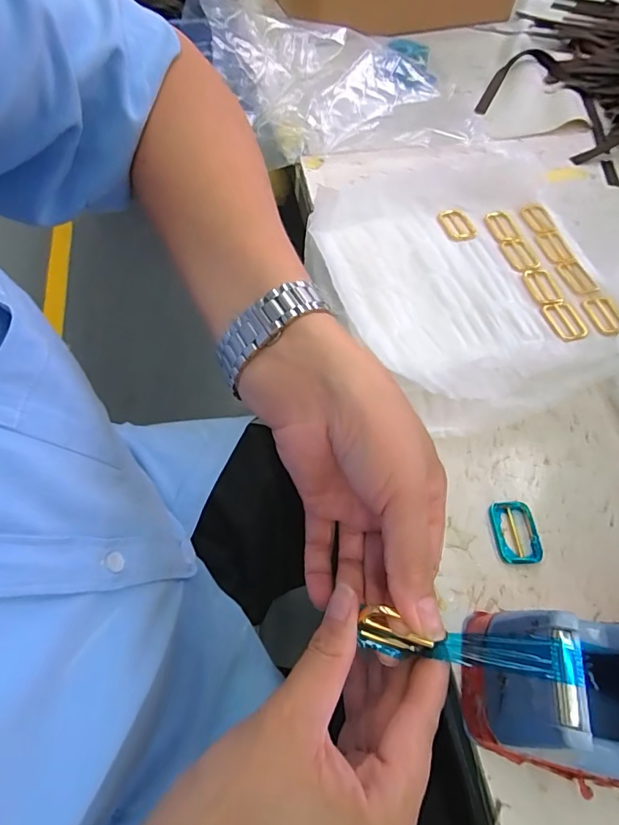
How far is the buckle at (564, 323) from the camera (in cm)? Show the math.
Edges: (552, 302), (579, 340)
Physical size ≈ 4.5 cm
Size in pixels = √((579 - 552)² + (340 - 302)²) = 47 px
Focal length ≈ 450 px
Distance = focal length × physical size / size in pixels = 450 × 4.5 / 47 = 43.1 cm
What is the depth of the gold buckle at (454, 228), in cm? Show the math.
Edges: (447, 210), (466, 241)
Physical size ≈ 4.0 cm
Size in pixels = √((466 - 447)² + (241 - 210)²) = 36 px
Distance = focal length × physical size / size in pixels = 450 × 4.0 / 36 = 50.0 cm
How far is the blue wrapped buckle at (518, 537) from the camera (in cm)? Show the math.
Edges: (506, 501), (523, 565)
Physical size ≈ 4.8 cm
Size in pixels = √((523 - 506)² + (565 - 501)²) = 66 px
Distance = focal length × physical size / size in pixels = 450 × 4.8 / 66 = 32.7 cm
